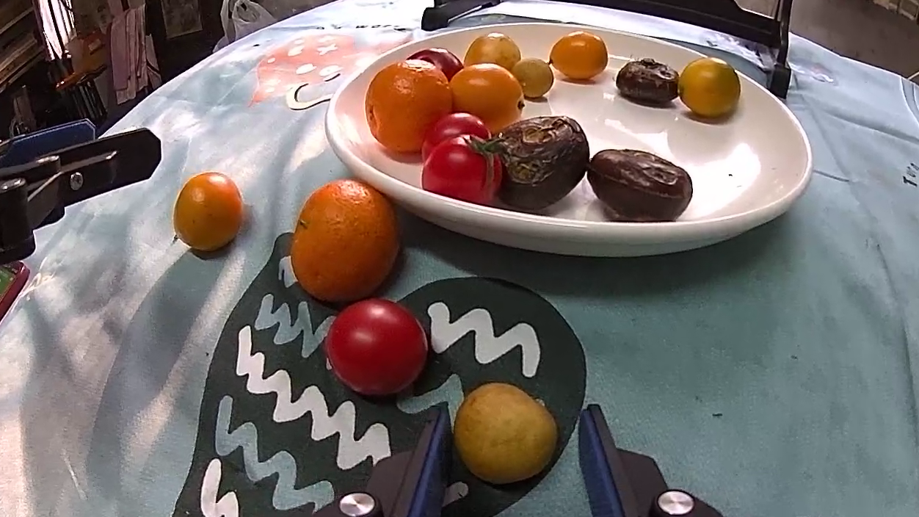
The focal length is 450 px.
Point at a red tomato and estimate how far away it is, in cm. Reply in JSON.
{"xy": [375, 345], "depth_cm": 12.5}
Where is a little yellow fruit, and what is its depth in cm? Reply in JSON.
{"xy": [506, 432], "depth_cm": 11.1}
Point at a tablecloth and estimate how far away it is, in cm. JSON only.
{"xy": [744, 377], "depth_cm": 14.1}
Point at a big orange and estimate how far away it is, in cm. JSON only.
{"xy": [344, 241], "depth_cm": 14.1}
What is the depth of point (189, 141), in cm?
25.8
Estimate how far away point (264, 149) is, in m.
0.241
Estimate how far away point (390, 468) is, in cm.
9.4
